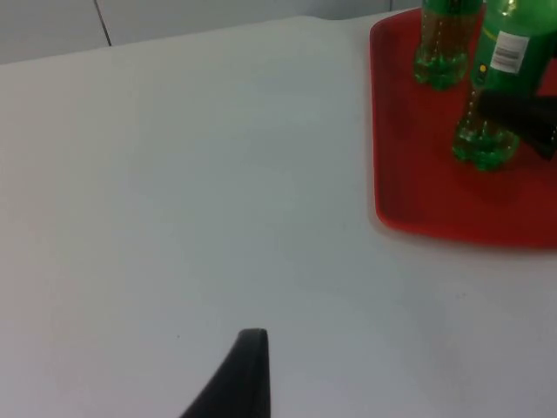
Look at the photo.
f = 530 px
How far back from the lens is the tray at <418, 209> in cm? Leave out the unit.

50.8

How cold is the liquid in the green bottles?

I can't tell, because a photo doesn't show temperature or whether there is any liquid inside.

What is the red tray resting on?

A white table

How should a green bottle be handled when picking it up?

Grip it gently but firmly around its body and keep it upright, since it could tip over or break.

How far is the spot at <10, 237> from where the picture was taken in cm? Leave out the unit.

51.4

